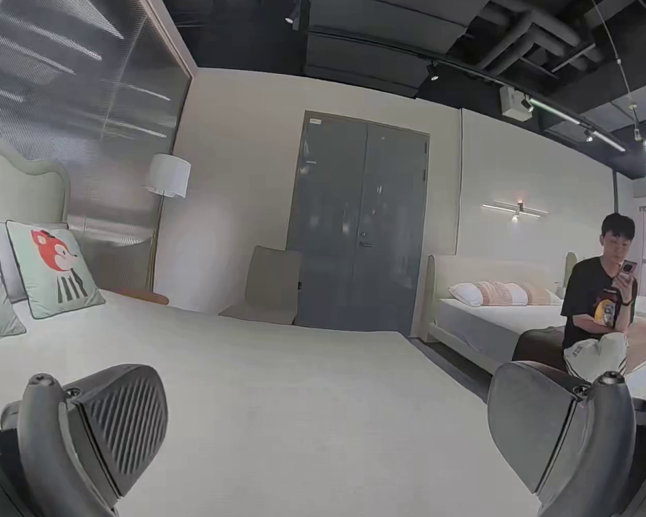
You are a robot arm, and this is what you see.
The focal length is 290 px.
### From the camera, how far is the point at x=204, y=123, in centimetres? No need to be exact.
278cm, roughly.

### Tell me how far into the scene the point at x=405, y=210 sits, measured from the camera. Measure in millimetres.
I'd say 3043mm.

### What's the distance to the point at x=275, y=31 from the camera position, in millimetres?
2791mm from the camera.

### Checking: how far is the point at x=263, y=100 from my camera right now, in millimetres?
It's about 2830mm away.

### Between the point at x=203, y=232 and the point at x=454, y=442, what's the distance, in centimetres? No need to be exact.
I get 281cm.

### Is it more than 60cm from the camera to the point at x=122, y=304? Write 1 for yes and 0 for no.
1

